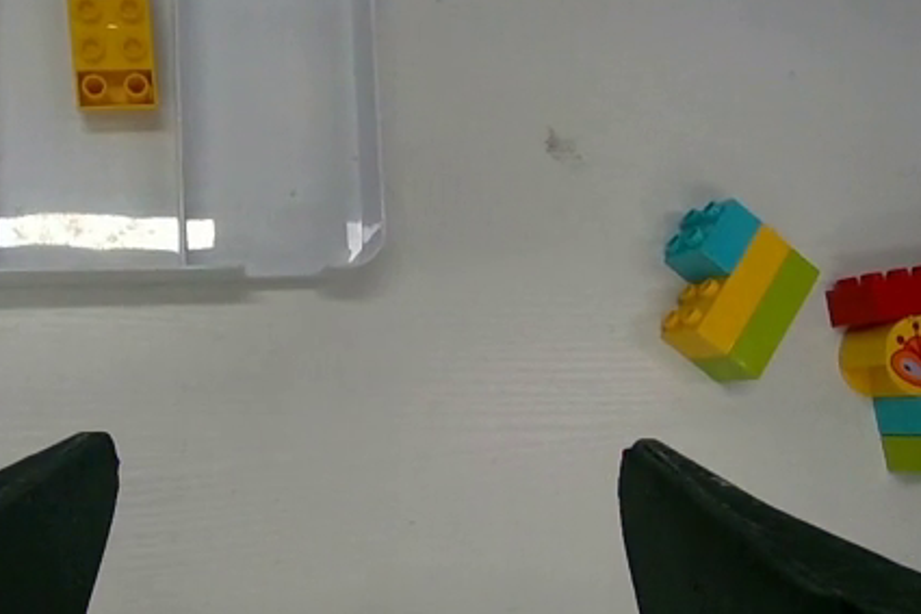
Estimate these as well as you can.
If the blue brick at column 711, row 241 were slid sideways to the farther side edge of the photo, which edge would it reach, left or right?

left

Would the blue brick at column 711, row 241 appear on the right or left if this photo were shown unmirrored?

right

